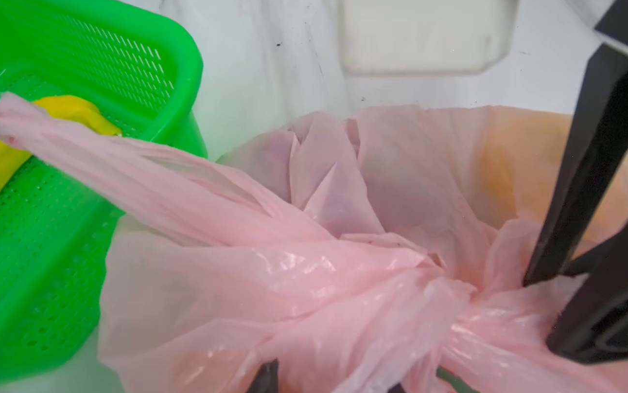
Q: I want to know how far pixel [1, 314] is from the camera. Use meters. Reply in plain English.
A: 0.157 meters, roughly.
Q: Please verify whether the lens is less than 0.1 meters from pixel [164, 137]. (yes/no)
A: no
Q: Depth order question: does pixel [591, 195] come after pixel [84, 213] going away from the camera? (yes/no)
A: no
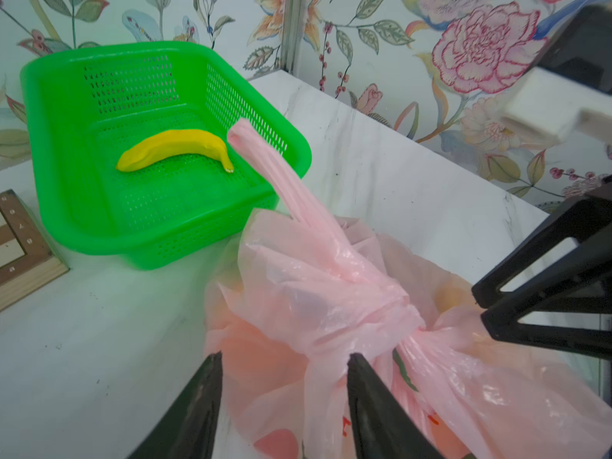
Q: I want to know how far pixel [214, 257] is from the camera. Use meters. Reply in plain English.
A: 0.307 meters, roughly.
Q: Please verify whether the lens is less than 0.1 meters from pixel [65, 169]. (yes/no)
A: no
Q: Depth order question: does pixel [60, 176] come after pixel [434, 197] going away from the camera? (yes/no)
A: no
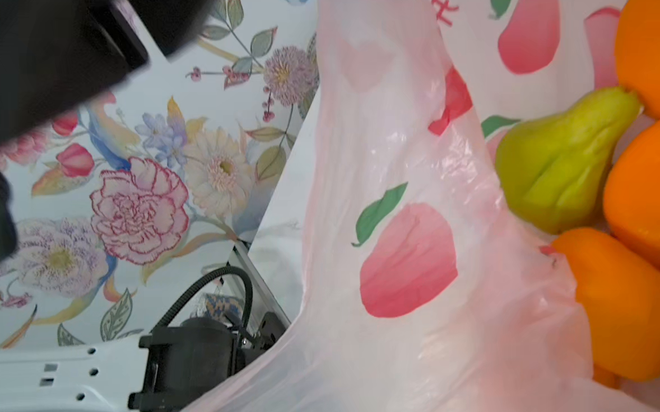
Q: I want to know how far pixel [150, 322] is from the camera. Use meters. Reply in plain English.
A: 0.704 meters, roughly.
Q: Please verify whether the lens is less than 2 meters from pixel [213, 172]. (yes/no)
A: yes
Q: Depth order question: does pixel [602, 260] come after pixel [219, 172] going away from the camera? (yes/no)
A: no
